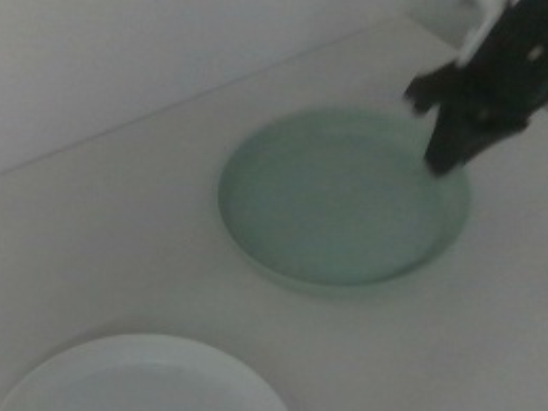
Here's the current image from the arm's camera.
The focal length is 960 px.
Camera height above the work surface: 500 millimeters.
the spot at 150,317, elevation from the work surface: 0 millimeters.
